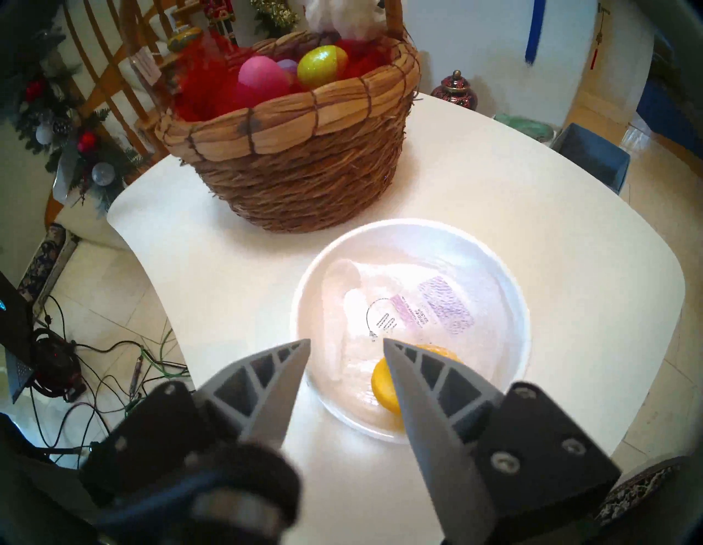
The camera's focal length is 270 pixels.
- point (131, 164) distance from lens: 82.7 centimetres
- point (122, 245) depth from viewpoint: 136.5 centimetres
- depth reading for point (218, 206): 30.7 centimetres
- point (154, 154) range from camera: 114.2 centimetres
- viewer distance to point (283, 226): 24.9 centimetres
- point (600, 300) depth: 18.6 centimetres
